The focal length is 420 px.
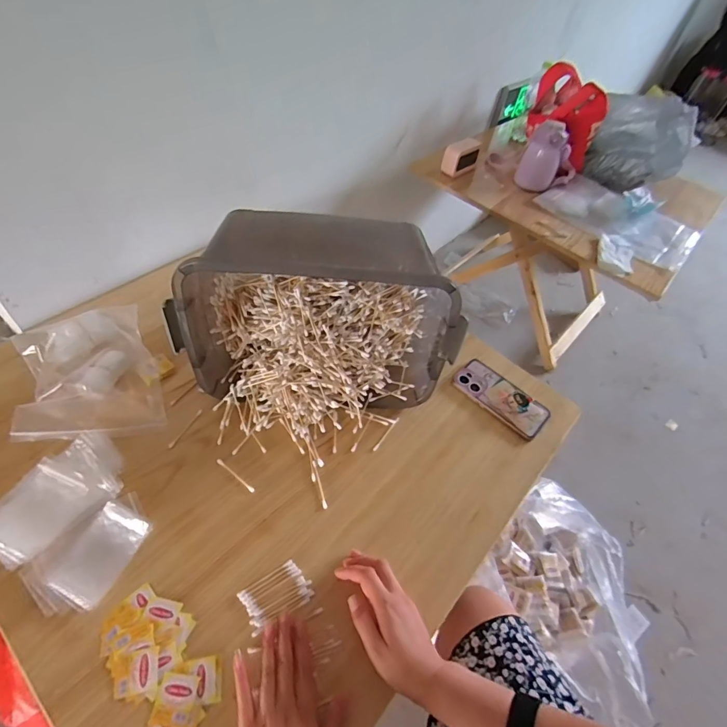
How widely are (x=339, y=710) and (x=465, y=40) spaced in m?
1.566

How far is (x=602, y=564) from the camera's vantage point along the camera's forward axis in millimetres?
1031

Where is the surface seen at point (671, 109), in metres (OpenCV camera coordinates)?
(0.946, -0.781, 1.275)

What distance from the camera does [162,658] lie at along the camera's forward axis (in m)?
0.454

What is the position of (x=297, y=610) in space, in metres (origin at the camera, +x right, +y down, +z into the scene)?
(-0.078, 0.291, 0.490)

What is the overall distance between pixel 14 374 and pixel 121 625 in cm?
42.5

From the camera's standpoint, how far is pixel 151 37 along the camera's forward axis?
0.742m

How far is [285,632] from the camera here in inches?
18.49

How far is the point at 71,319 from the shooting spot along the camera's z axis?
66.7 centimetres

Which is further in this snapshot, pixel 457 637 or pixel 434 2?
pixel 434 2

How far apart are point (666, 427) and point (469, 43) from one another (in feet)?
4.804

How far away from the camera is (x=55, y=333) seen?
645mm

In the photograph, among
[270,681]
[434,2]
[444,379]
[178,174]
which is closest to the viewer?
[270,681]

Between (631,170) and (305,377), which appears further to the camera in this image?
(631,170)

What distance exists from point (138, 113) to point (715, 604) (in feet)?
6.306

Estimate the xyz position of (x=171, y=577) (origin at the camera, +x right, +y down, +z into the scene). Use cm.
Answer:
(-23.4, 26.1, 50.6)

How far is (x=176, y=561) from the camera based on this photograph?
51.7 centimetres

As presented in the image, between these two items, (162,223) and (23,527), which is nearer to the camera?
(23,527)

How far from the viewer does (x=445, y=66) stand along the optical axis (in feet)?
3.971

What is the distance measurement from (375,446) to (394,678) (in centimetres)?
28.9

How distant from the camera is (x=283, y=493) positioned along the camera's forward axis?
0.580 metres

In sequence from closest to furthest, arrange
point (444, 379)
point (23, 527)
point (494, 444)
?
point (23, 527), point (494, 444), point (444, 379)

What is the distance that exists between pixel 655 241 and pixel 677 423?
0.731m
